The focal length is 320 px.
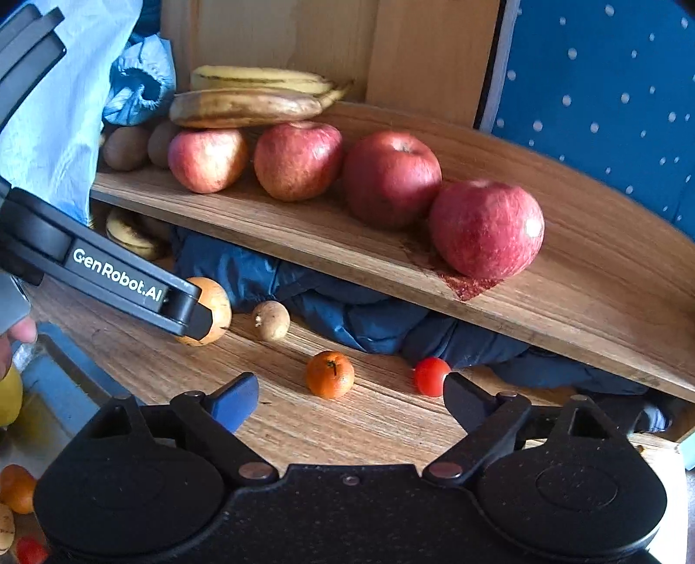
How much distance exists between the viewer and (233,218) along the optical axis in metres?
0.212

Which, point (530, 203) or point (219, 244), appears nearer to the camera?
point (530, 203)

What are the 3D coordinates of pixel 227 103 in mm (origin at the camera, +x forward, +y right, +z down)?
(172, -80, -127)

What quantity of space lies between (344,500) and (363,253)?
0.524 ft

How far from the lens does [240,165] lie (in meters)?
0.224

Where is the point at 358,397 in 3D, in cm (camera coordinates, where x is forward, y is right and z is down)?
(19.9, 0.4, 6.2)

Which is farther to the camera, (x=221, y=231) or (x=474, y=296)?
(x=221, y=231)

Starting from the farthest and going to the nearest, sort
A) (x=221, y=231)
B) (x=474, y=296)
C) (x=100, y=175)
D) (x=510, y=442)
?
1. (x=100, y=175)
2. (x=221, y=231)
3. (x=474, y=296)
4. (x=510, y=442)

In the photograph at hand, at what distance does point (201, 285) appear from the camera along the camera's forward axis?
7.79 inches

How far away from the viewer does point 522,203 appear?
15.3cm

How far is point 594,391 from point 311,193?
262mm

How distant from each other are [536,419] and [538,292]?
13.6 cm

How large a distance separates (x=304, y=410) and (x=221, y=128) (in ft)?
0.671

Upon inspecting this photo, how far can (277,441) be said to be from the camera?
17.2 cm

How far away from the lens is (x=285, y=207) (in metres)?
0.225

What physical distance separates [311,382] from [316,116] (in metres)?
0.199

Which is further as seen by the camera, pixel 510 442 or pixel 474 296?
pixel 474 296

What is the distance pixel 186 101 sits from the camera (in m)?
0.178

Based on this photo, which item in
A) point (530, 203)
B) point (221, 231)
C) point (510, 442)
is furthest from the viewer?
point (221, 231)

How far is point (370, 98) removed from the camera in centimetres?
22.5

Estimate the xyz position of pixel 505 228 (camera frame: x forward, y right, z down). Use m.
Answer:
(0.153, 0.080, -0.037)

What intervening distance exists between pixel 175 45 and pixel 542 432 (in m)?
0.436

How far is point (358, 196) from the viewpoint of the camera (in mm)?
201
